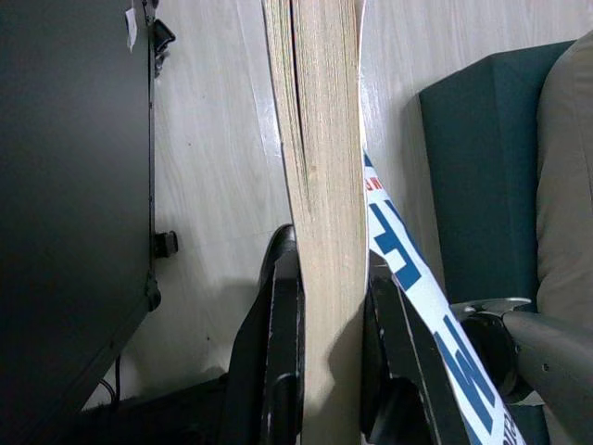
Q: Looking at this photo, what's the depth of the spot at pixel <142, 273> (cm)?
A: 53.6 cm
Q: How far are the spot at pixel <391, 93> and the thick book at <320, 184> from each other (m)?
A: 0.709 m
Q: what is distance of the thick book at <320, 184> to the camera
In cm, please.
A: 8.3 cm
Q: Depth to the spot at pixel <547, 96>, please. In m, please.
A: 0.536 m
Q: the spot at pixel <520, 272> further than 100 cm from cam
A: No
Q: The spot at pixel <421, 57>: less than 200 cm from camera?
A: Yes
